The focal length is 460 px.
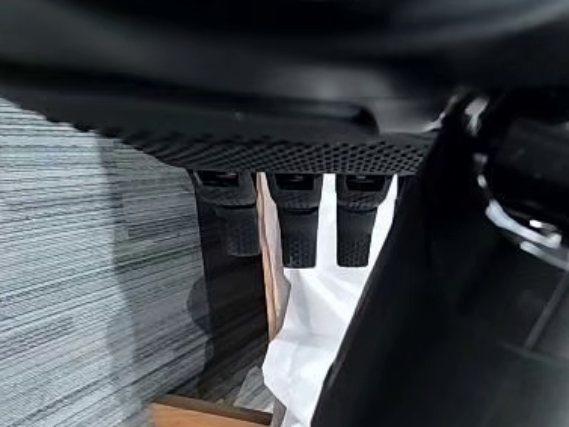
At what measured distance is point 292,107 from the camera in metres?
0.066

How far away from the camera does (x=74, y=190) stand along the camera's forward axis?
891 mm

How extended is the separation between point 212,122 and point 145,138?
19 mm

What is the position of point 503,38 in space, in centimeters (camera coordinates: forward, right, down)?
(5.2, 2.5, -2.0)

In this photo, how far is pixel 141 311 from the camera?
973 mm

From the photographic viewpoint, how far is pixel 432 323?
0.060 m

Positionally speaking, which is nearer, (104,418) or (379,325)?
(379,325)

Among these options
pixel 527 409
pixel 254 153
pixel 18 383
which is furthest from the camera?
pixel 18 383

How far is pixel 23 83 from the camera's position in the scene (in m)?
0.070

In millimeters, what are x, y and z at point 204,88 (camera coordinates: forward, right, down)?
(64, -10, -16)

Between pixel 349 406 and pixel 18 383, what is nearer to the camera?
pixel 349 406

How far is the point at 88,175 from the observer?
0.916 m

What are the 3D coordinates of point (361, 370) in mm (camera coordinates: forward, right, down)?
(71, 12, 25)

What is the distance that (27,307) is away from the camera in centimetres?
81.3

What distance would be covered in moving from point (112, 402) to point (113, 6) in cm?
98.7

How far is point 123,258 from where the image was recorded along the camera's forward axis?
3.132 feet

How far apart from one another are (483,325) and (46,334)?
908 millimetres

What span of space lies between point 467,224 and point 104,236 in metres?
0.946

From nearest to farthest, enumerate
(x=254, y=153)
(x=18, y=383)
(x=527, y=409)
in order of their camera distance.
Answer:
(x=527, y=409)
(x=254, y=153)
(x=18, y=383)

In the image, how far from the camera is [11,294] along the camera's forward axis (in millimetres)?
796

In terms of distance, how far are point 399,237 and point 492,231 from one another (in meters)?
0.015

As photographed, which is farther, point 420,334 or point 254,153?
point 254,153

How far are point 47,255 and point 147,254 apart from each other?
0.634 ft
